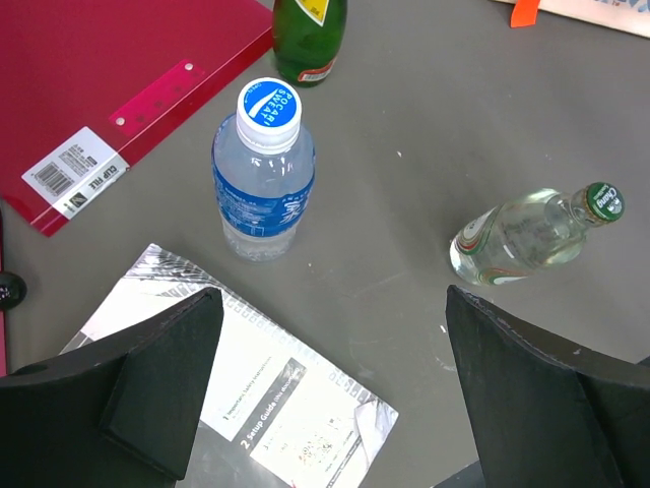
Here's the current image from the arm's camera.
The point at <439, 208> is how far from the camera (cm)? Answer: The camera is 41 cm from the point at <439, 208>.
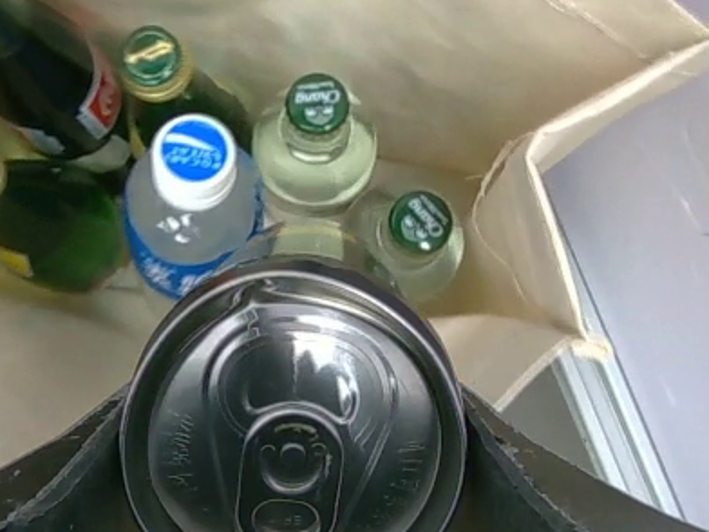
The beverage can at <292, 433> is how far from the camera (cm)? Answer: The camera is 10 cm from the beverage can at <292, 433>.
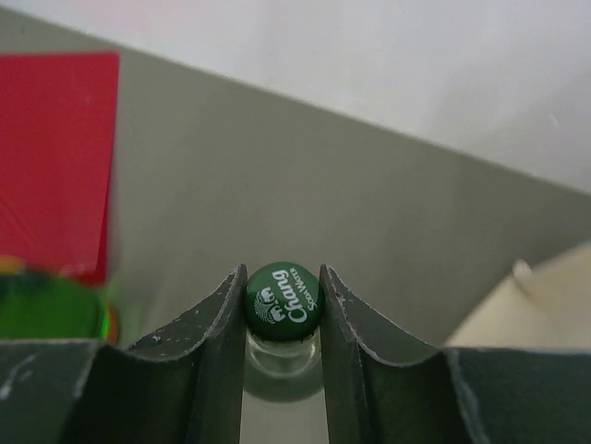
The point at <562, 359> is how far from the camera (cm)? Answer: The camera is 4 cm from the point at <562, 359>.
